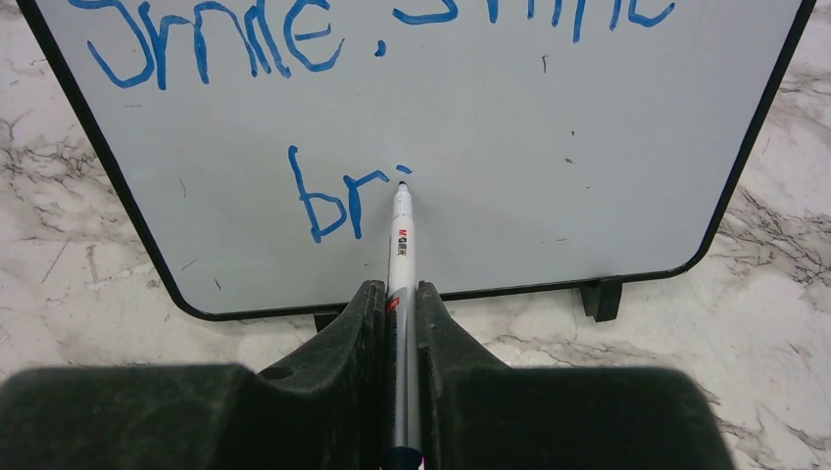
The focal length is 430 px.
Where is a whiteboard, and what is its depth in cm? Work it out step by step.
Pixel: (561, 115)
Edge pixels: (102, 159), (744, 159)
Span in the image = 744 - 102 = 642 px
Physical span ≈ 29.2 cm
Depth = focal length * physical span / span in the image = 430 * 29.2 / 642 = 19.6 cm
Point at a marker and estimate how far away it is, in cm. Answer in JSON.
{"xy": [402, 352], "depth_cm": 9.0}
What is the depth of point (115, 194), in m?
0.285
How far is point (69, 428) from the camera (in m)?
0.032
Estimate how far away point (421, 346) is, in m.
0.090
